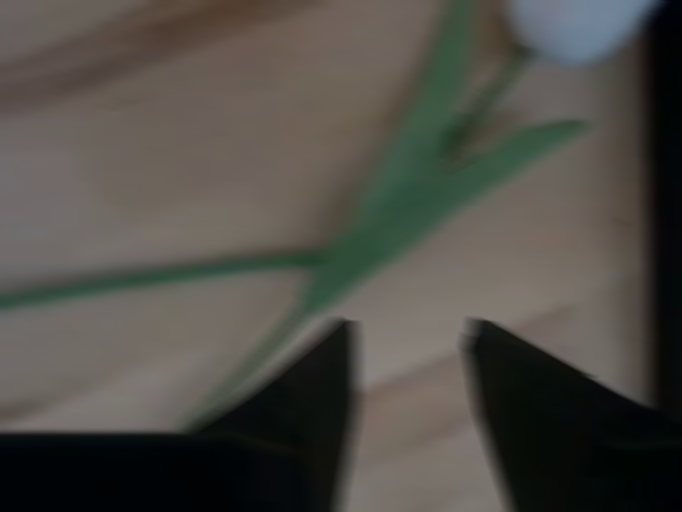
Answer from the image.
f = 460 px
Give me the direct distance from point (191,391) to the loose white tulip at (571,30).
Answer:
17.2 centimetres
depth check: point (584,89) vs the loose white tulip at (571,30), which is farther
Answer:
point (584,89)
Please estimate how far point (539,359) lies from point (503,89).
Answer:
9.7 centimetres
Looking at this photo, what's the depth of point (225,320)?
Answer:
16.4 centimetres
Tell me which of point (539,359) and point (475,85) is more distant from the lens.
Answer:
point (475,85)
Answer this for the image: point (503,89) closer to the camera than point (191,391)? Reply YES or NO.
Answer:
YES
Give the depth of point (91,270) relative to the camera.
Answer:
14.7 centimetres
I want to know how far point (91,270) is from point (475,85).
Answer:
13.2 centimetres
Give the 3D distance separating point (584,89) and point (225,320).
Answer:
14.5 centimetres
